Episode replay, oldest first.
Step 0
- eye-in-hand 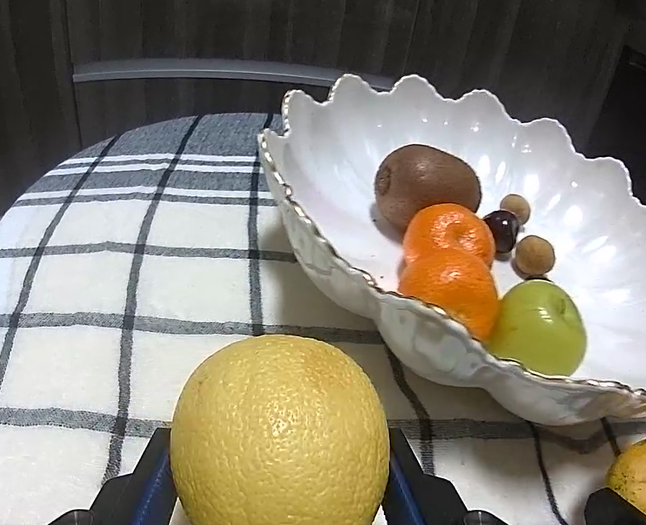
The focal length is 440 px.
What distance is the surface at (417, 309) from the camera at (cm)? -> About 13.1 centimeters.
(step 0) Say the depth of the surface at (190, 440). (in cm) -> About 8.9 centimeters.
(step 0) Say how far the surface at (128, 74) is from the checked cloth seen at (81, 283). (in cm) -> About 62.9 centimeters.
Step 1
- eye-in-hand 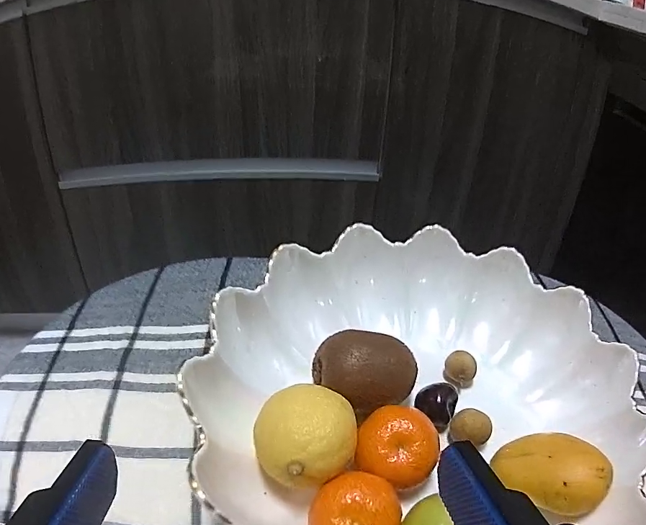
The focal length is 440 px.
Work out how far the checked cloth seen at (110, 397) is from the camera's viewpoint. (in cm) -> About 27.1 centimeters.
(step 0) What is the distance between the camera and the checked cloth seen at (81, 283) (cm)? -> About 20.5 centimeters.
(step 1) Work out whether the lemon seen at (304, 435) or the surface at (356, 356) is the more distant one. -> The surface at (356, 356).
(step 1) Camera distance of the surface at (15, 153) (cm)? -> About 66.2 centimeters.
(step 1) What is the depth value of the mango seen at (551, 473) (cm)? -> About 19.6 centimeters.
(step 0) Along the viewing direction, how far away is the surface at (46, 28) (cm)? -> About 59.4 centimeters.
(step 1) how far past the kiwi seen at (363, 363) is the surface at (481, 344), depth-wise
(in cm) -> About 7.5 centimeters.
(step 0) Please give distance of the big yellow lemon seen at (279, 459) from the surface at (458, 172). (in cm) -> About 20.3 centimeters.
